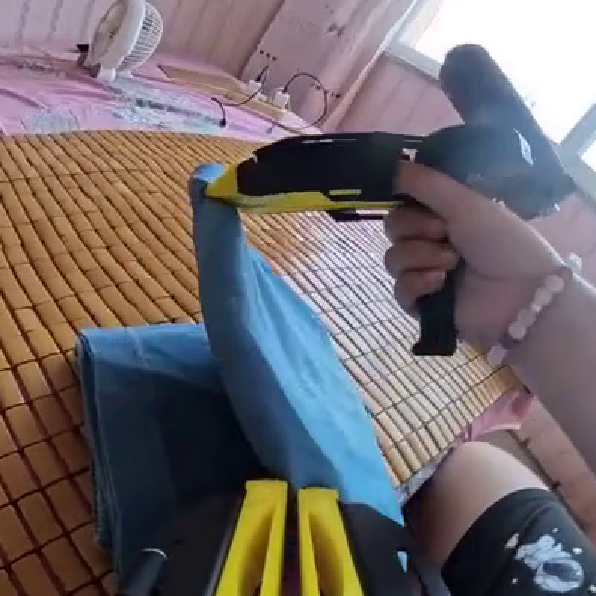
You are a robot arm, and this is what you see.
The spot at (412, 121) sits 69.4 in from the camera.
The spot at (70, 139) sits 28.0 in from the camera.
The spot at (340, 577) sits 2.9 in from the camera.
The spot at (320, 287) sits 24.9 in from the camera.
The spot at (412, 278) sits 9.9 in from the camera.
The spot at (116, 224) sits 21.7 in from the camera.
